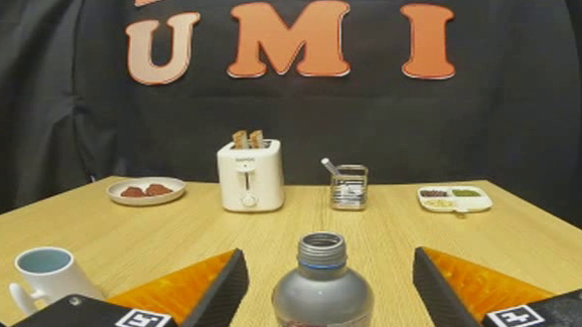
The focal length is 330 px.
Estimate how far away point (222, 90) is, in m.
1.00
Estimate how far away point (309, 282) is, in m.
0.21
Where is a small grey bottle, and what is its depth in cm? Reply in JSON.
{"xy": [322, 309], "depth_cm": 19.5}
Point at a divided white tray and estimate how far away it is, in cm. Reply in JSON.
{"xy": [454, 199], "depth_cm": 75.5}
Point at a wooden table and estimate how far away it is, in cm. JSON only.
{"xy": [553, 238], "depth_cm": 49.7}
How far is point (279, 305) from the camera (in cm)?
20.7
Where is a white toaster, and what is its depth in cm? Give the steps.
Location: (250, 175)
Endpoints: (218, 179), (281, 173)
Size in pixels = √((281 − 218)² + (179 − 173)²) = 63 px
Real size ≈ 15.0 cm
Distance from the camera = focal length × real size ÷ size in pixels = 330 × 15.0 ÷ 63 = 78.6 cm
